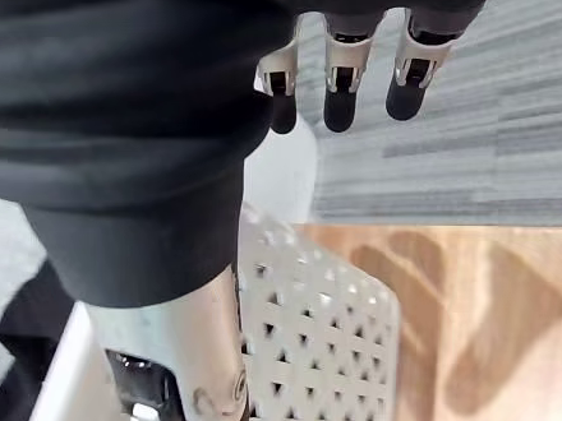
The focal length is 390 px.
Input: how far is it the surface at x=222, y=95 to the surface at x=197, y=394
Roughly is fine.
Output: Approx. 5 centimetres
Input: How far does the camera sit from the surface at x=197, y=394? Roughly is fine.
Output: Approx. 7 centimetres
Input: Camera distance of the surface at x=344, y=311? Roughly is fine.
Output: Approx. 20 centimetres
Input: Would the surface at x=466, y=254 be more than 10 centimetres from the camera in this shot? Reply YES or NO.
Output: YES
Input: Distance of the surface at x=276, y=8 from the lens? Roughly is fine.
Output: Approx. 5 centimetres
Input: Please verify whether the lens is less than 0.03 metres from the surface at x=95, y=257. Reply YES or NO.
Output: NO
